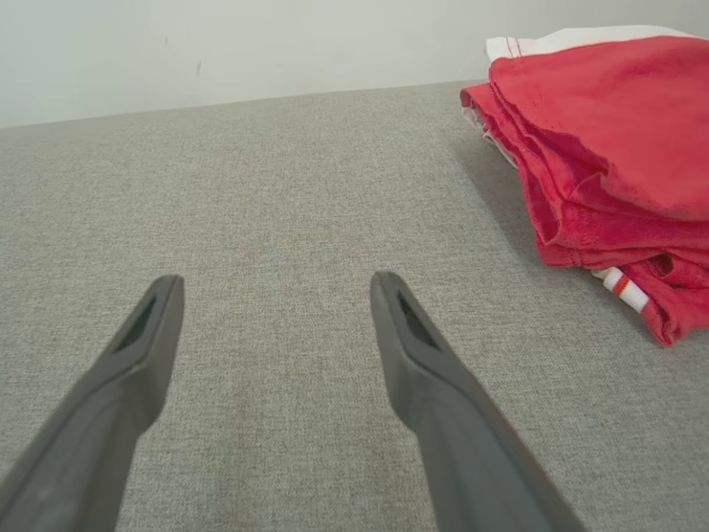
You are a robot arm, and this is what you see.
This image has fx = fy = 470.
Query: Find any garment. Give the pixel, then the depth in mm. Format: JSON
Result: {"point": [675, 163], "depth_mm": 213}
